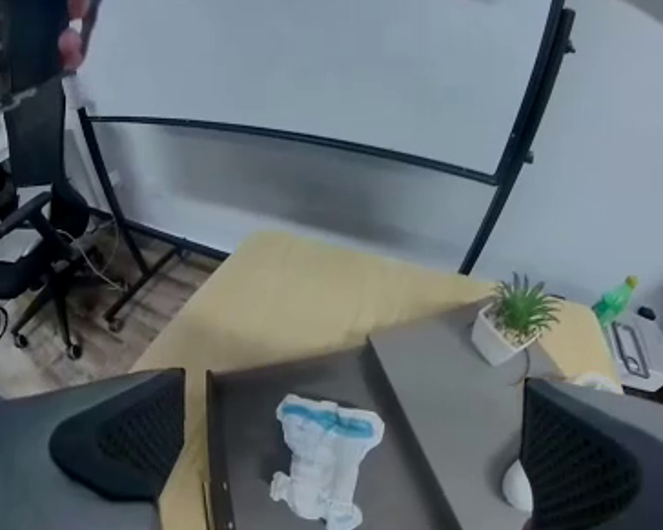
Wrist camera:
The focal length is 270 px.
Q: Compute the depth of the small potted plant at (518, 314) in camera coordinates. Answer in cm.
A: 21.2 cm
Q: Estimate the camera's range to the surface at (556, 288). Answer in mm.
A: 867 mm
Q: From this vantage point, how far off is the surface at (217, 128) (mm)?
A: 584 mm
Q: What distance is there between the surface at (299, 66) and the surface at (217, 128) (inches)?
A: 10.3 in
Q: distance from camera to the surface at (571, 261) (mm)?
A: 777 mm
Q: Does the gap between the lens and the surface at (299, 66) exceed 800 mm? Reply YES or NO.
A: NO
